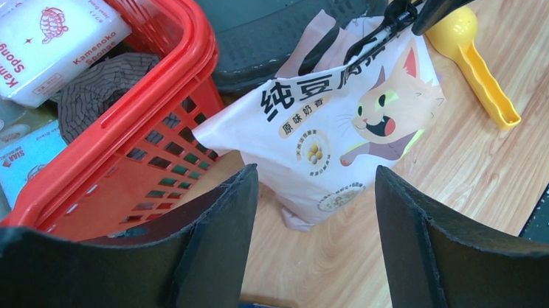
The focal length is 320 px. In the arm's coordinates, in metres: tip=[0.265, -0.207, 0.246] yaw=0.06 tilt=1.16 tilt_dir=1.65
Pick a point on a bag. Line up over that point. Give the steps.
Bag: pixel (327, 124)
Where the gripper would land: (321, 196)
Error right in the image ≈ 0.005 m
Error up in the image ≈ 0.059 m
Image right, in the arm's axes = (cos(yaw), sin(yaw)) = (cos(0.06), sin(0.06)) = (0.998, 0.060)
Image up, in the arm's axes = (-sin(yaw), cos(yaw)) = (-0.060, 0.998)
Move = error right * image right + error up * image up = 0.005 * (0.998, 0.060) + 0.059 * (-0.060, 0.998) = (0.001, 0.059) m
Target = tip + move = (0.265, -0.207) + (0.001, 0.059) = (0.266, -0.148) m
Distance to move = sqrt(0.001^2 + 0.059^2) = 0.059 m
Lined up before the move (within 0.02 m)? 0.059 >= 0.02, so no
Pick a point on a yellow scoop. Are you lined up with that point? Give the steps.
Yellow scoop: pixel (450, 35)
Where the gripper would land: (321, 196)
Error right in the image ≈ 0.156 m
Error up in the image ≈ 0.202 m
Image right, in the arm's axes = (cos(yaw), sin(yaw)) = (cos(0.06), sin(0.06)) = (0.998, 0.060)
Image up, in the arm's axes = (-sin(yaw), cos(yaw)) = (-0.060, 0.998)
Move = error right * image right + error up * image up = 0.156 * (0.998, 0.060) + 0.202 * (-0.060, 0.998) = (0.144, 0.211) m
Target = tip + move = (0.265, -0.207) + (0.144, 0.211) = (0.409, 0.004) m
Distance to move = sqrt(0.144^2 + 0.211^2) = 0.255 m
Lined up (within 0.02 m)? 0.255 >= 0.02, so no
